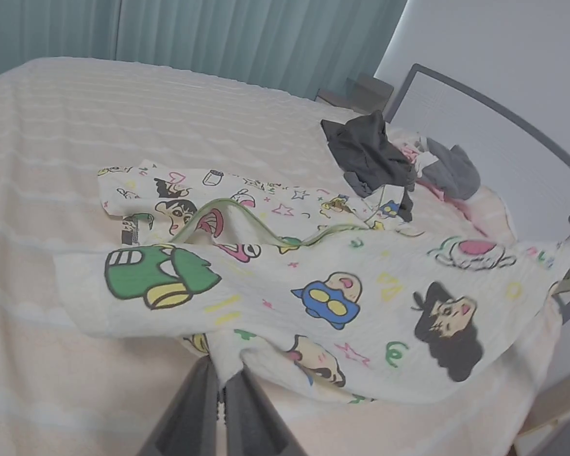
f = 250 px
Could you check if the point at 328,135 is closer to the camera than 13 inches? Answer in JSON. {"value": false}
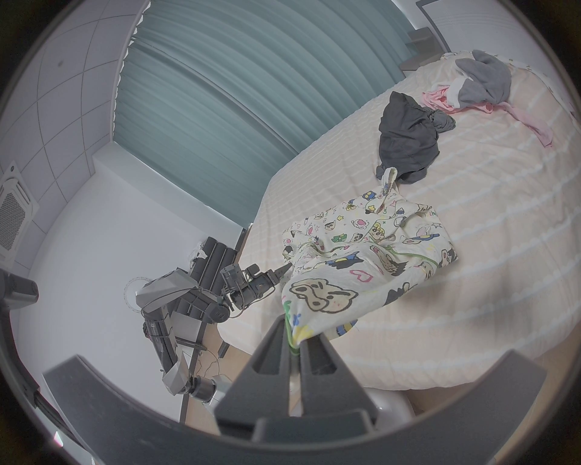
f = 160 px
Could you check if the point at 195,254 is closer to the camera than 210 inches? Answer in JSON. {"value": true}
